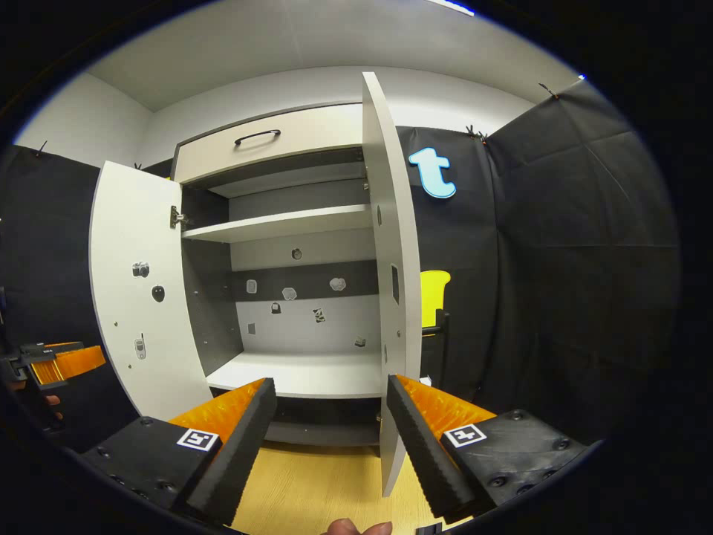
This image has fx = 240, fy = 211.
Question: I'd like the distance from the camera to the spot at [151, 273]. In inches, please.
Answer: 14.3

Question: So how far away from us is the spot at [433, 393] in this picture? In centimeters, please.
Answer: 11.0

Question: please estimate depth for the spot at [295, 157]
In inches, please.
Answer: 18.8

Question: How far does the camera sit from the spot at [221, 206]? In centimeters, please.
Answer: 68.4

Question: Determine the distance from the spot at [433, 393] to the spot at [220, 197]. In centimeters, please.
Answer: 82.6

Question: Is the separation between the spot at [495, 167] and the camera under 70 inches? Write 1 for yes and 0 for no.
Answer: 1

